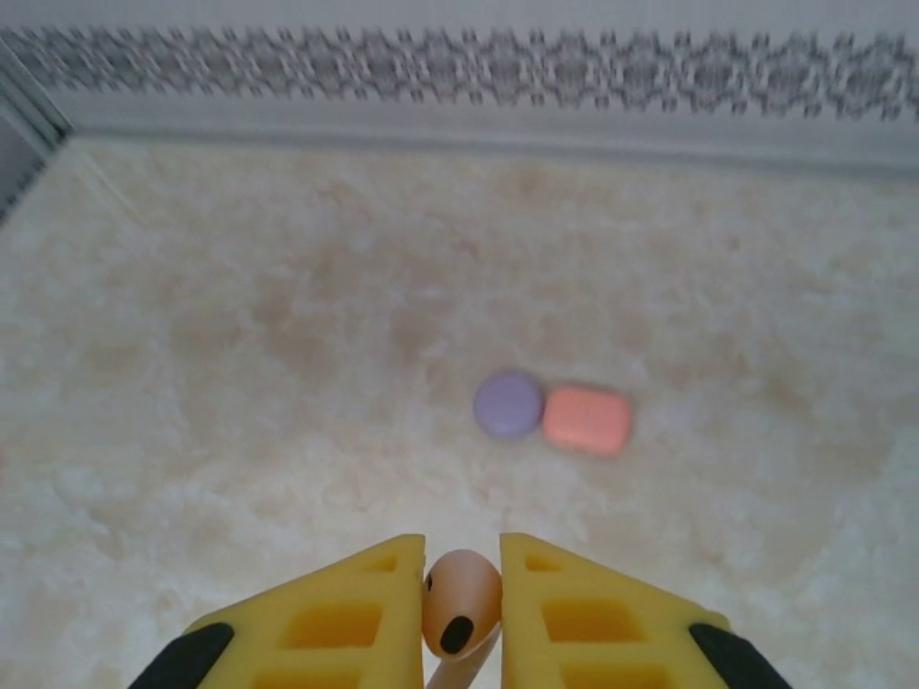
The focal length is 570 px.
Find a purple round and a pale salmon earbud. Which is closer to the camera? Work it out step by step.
Purple round: pixel (509, 398), depth: about 40.4 cm
Pale salmon earbud: pixel (461, 610), depth: about 8.3 cm
Depths: 8.3 < 40.4
Closer to the camera: pale salmon earbud
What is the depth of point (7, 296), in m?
0.546
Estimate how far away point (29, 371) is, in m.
0.496
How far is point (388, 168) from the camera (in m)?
0.569
